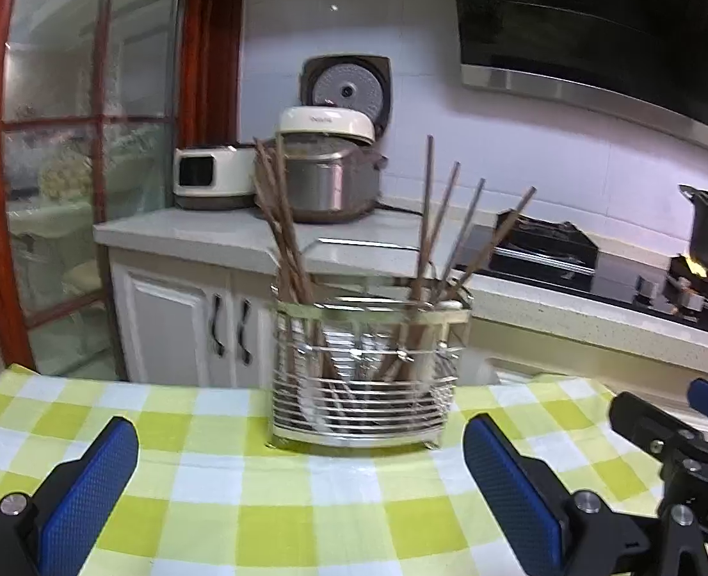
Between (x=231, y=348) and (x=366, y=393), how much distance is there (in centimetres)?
48.3

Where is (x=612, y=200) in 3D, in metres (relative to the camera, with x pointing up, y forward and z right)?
(0.242, 0.884, 0.708)

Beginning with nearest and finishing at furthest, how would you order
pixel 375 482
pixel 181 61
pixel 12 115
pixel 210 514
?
1. pixel 210 514
2. pixel 375 482
3. pixel 12 115
4. pixel 181 61

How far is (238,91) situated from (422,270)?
113.1 cm

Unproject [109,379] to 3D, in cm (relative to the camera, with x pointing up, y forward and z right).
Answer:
(-28.8, 105.9, -77.1)

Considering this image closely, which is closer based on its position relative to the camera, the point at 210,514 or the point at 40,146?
the point at 210,514

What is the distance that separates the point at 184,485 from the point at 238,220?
66.2cm

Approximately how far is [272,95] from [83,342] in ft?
3.134

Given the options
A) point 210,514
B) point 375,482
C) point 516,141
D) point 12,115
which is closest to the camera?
point 210,514

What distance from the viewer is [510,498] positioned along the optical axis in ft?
0.256

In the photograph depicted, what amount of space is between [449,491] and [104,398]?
0.356 meters

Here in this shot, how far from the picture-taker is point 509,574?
214mm

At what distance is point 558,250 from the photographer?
2.153 ft

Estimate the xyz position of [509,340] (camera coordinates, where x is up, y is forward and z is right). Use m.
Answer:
(-0.071, 0.527, 0.223)

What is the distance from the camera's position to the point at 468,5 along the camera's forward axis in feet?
2.325

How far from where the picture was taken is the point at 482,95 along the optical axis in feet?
3.061

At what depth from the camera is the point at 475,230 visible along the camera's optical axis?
0.890 m

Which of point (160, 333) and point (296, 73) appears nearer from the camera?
point (160, 333)

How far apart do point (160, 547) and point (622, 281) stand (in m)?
0.784

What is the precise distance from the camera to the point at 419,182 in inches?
42.17

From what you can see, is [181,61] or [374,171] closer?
[374,171]

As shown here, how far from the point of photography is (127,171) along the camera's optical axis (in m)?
0.980

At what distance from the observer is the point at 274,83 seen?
1125 millimetres
